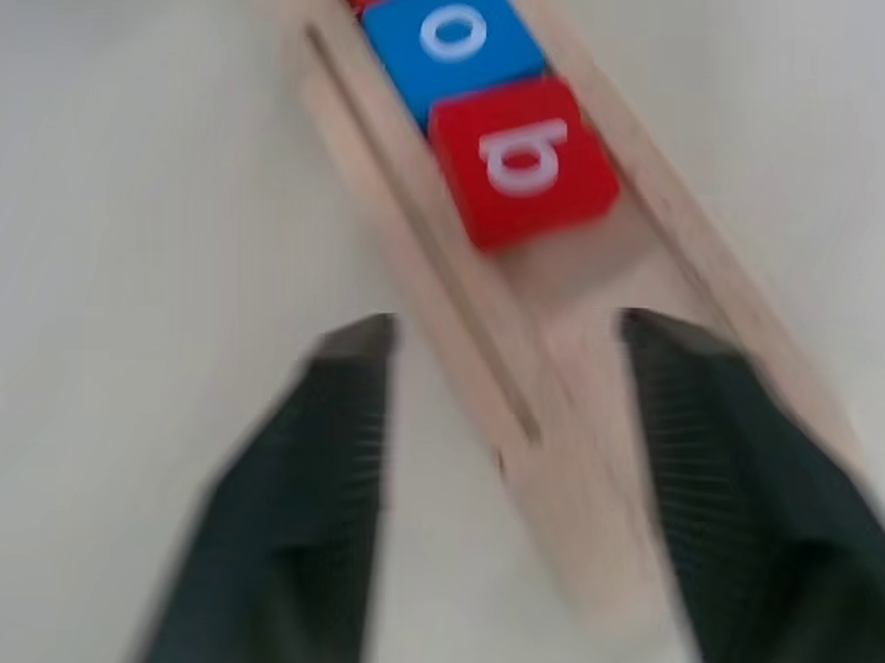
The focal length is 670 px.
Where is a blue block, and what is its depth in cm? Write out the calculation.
Position in the image: (450, 36)
Edge pixels: (389, 70), (516, 11)
Apparent size = √((516 − 389)² + (70 − 11)²) = 140 px
True size ≈ 3.1 cm
Distance = focal length × true size ÷ apparent size = 670 × 3.1 ÷ 140 = 14.8 cm
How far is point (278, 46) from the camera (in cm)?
17.0
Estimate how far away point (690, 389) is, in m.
0.075
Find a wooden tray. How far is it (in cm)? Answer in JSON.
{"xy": [522, 322], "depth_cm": 12.9}
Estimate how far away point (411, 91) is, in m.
0.141
